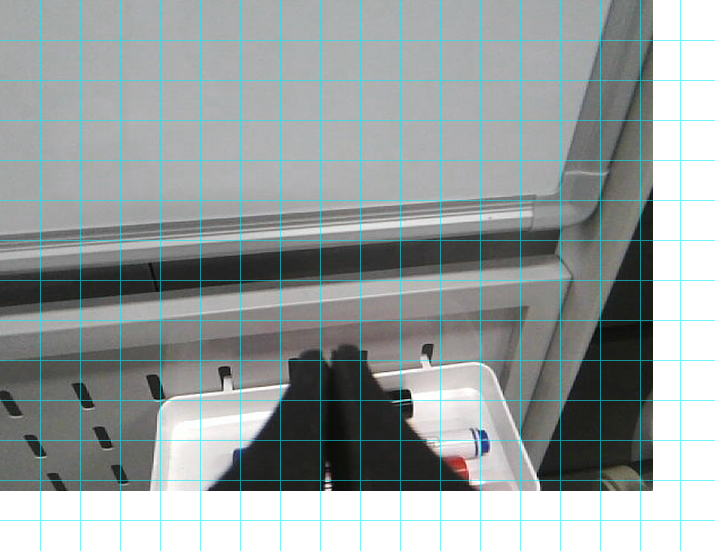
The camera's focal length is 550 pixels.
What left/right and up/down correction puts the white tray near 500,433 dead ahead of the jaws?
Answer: right: 3.8 inches, then down: 5.7 inches
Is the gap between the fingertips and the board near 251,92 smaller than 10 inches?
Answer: yes
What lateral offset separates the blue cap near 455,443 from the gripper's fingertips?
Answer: right: 2.8 inches
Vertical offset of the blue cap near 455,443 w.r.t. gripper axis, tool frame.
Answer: down: 5.8 inches
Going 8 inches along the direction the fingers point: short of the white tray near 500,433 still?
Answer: no
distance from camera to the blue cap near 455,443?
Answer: 12.3 inches
